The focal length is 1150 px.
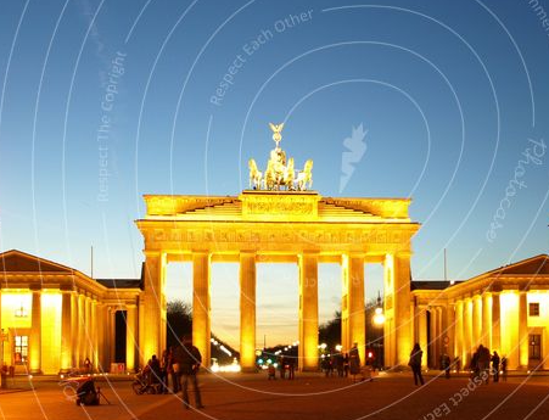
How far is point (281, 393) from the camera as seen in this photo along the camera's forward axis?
4984 cm

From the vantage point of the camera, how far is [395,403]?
125ft

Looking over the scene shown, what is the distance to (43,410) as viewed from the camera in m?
34.2

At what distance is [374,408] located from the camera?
3513cm

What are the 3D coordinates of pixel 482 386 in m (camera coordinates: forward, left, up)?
(54.65, -9.96, -8.45)

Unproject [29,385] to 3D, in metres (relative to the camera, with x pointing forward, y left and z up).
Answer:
(60.44, 12.58, -9.03)

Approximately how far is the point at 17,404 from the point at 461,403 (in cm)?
1448

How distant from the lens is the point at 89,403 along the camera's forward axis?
38.2m

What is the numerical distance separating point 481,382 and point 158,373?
16531 millimetres

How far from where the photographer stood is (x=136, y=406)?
3840 centimetres

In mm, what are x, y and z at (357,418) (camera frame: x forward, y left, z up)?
(30103, -2169, -5447)

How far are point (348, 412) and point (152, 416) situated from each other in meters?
5.72

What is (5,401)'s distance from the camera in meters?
41.3

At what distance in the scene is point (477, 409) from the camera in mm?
33053

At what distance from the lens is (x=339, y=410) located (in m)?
34.1
